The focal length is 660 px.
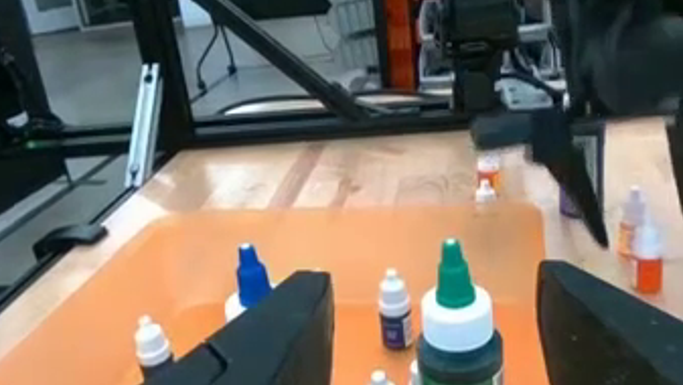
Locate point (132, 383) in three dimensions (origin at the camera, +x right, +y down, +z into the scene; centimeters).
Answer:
(-12.2, 11.2, 39.5)

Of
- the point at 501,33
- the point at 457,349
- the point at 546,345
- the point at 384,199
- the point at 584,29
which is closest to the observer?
the point at 546,345

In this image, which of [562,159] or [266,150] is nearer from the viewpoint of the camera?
[562,159]

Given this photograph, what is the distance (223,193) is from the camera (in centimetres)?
66.0

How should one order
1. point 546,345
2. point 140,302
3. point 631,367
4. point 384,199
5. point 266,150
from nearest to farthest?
point 631,367, point 546,345, point 140,302, point 384,199, point 266,150

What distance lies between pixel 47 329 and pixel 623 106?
0.32m

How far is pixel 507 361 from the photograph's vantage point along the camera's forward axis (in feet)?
1.20

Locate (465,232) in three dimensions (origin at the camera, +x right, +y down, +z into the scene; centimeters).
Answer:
(7.6, 2.4, 40.2)

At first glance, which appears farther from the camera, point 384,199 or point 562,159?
point 384,199

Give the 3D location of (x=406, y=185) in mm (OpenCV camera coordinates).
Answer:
(61, -7, 614)

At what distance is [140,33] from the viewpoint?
0.75 meters

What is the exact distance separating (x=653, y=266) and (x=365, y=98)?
0.49 m

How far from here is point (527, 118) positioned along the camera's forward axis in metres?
0.38

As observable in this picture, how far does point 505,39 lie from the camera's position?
685 mm

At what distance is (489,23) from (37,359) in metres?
0.52

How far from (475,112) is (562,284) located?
0.66 m

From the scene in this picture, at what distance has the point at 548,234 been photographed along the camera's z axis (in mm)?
490

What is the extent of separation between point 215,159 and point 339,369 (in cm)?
42.9

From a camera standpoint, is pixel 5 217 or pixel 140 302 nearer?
pixel 140 302

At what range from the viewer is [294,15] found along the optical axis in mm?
2797

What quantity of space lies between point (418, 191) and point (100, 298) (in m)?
0.31

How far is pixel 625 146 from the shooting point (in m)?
0.63

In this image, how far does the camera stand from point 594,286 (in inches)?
3.60
